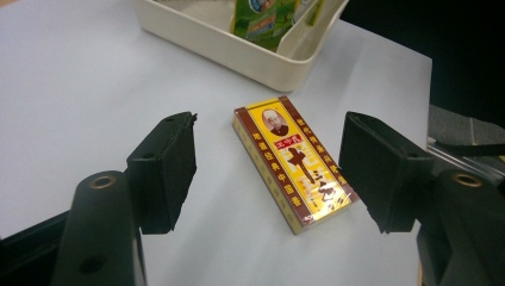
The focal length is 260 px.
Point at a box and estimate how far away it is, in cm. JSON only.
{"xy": [312, 193], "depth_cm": 20.4}
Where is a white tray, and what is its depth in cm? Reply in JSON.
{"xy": [189, 22], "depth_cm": 26.8}
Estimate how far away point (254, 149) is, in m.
0.225
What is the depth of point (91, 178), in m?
0.075
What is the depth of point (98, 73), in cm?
26.8
